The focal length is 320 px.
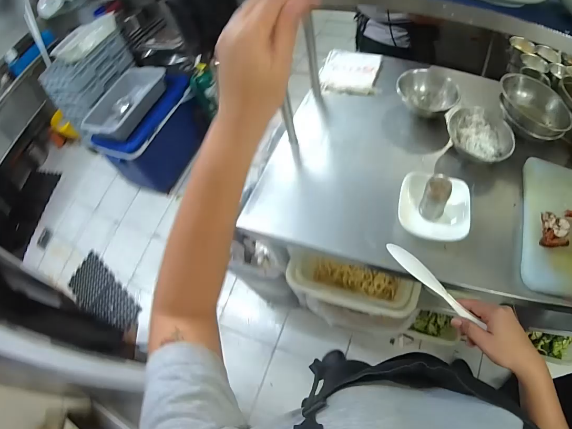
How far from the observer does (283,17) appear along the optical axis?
0.23 m

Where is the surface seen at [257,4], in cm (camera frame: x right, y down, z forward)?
(-2.6, -17.0, 22.3)

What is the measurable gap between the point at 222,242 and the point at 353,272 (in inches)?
26.07

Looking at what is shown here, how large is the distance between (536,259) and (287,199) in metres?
0.57

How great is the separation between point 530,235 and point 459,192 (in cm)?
18.4

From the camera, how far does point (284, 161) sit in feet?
2.67

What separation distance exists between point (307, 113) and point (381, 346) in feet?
3.37

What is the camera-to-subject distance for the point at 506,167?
26.46 inches

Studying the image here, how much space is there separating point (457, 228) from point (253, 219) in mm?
435

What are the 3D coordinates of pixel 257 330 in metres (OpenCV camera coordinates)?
(-0.133, 0.527, 1.407)

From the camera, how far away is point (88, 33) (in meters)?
1.46

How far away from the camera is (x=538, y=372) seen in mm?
265

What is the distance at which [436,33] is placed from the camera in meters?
1.03

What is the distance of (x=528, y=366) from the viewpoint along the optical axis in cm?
27.6

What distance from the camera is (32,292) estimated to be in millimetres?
1652

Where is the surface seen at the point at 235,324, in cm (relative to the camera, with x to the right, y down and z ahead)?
(-23.6, 50.9, 143.0)

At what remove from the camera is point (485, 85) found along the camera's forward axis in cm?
141.4

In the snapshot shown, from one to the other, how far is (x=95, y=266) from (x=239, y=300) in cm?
98.3
